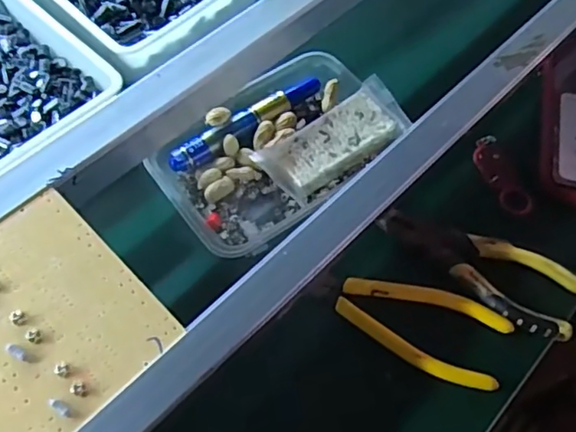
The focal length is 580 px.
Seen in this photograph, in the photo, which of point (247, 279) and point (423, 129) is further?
point (423, 129)

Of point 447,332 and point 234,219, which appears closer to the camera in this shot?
point 447,332

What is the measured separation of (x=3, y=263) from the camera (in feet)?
0.974

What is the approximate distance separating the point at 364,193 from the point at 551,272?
0.461 ft

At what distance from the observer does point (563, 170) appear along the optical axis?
416 millimetres

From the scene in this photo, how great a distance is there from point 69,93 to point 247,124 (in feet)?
0.417

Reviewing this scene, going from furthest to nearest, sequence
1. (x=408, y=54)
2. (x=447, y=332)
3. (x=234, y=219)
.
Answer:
1. (x=408, y=54)
2. (x=234, y=219)
3. (x=447, y=332)

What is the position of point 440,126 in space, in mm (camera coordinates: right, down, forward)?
(97, -58, 368)

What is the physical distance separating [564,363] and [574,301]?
0.601m

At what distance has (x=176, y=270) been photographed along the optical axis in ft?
1.230

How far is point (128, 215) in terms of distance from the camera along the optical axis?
1.407 feet

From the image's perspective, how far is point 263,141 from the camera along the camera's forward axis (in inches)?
16.69

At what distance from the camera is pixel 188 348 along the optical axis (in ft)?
0.955

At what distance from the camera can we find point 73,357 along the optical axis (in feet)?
0.927

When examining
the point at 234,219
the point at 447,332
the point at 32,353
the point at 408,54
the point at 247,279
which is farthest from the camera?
the point at 408,54

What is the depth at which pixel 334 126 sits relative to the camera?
0.406 m

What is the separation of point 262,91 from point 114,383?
0.247 m

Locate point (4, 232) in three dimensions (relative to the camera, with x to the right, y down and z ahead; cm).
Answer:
(-14.7, 0.9, 30.4)

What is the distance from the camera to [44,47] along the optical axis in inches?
17.40

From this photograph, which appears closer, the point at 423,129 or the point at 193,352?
the point at 193,352

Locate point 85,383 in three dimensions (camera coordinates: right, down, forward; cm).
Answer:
(-9.6, 8.0, 27.8)

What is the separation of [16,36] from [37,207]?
20.9 cm

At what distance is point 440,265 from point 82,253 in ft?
0.726
